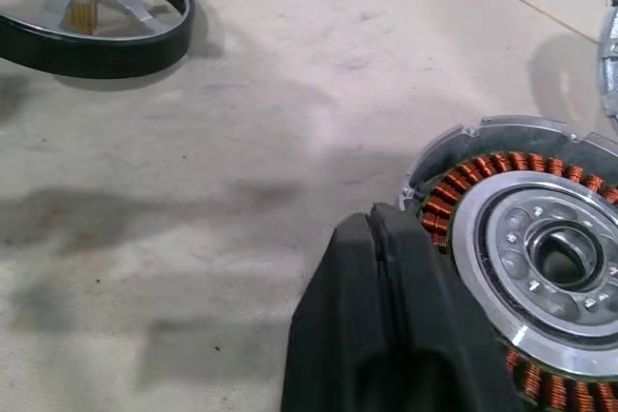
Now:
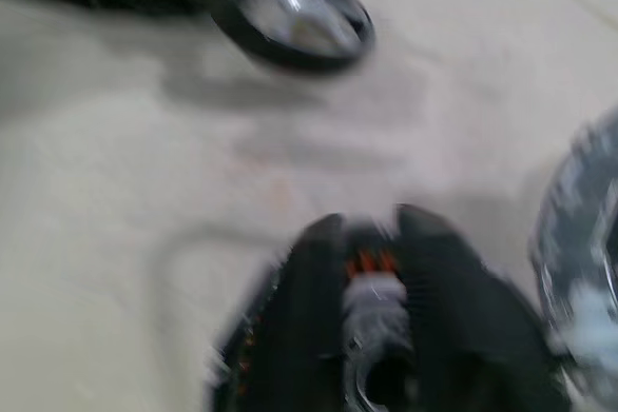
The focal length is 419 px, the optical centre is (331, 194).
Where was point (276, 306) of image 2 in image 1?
on the gripper
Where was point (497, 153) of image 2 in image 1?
hidden
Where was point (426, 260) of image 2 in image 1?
on the gripper
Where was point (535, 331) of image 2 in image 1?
on the gripper
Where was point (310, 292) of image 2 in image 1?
on the gripper
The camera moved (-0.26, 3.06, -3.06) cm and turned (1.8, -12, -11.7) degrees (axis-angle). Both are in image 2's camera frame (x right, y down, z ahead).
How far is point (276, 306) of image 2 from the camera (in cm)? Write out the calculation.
In image 1: it moves with the camera, so can't triangulate
Estimated depth: about 6.9 cm
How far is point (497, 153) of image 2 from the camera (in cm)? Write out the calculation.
In image 1: hidden, so can't triangulate
Estimated depth: about 18.4 cm
